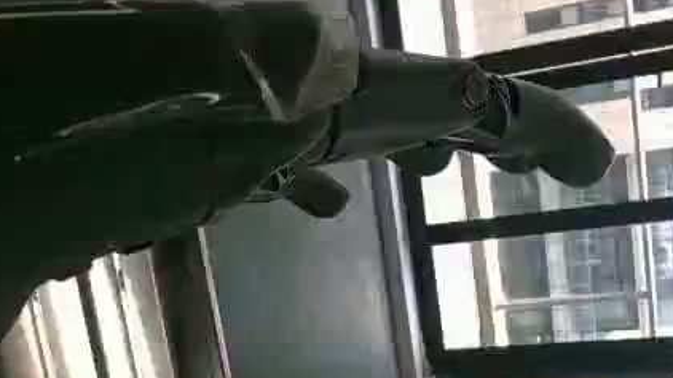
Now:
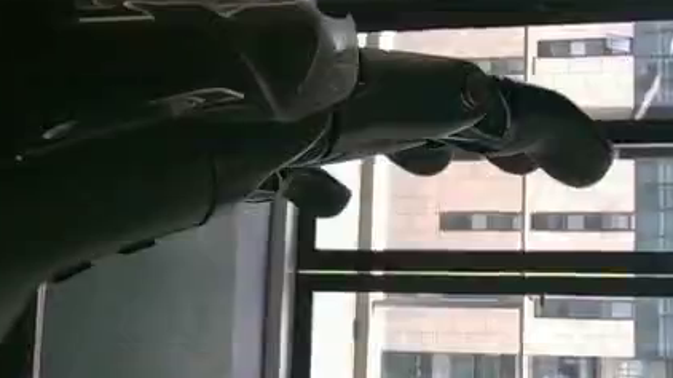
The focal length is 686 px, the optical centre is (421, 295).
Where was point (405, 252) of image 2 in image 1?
[496, 56]
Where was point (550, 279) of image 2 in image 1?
[660, 55]
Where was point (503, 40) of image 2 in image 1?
out of view
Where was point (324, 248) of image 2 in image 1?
hidden
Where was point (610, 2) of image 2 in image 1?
out of view
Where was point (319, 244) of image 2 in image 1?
hidden
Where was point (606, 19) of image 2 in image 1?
out of view
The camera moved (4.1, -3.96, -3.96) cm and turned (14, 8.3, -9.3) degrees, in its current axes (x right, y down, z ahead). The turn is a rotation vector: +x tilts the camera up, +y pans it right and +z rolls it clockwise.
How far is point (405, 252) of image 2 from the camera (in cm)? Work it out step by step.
Same point in image 1: (496, 56)
Lens distortion: small
With the camera's turn undone = (496, 56) rotated by (-14, -8.3, 9.3) degrees = (417, 240)
Shift in x = 417 - 405 = 12 px
Pixels from centre = 417 - 421 = -4 px
Depth = (focal length × move right - pixels from centre × move ahead) / shift = (686 × 4.1 - (-4) × (-3.96)) / 12 = (2812.6 - 15.84) / 12 = 2796.76 / 12 = 233.1 cm
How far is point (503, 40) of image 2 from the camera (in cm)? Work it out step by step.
Same point in image 1: out of view, so can't triangulate
Depth ≈ 226.8 cm
